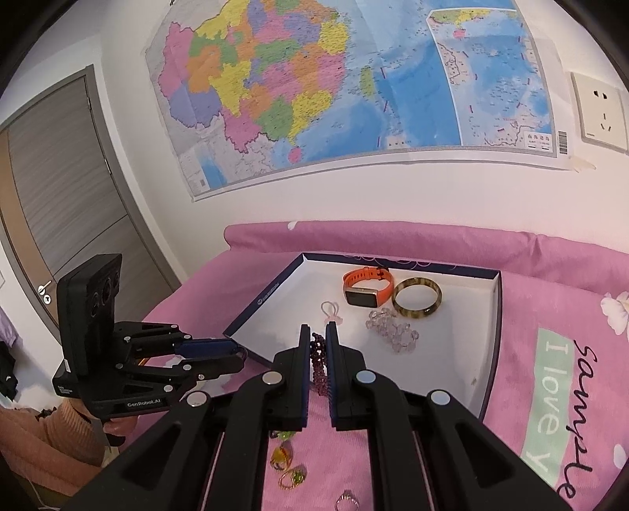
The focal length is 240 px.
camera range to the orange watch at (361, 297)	11.1 inches.
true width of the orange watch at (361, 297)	2.4 inches.
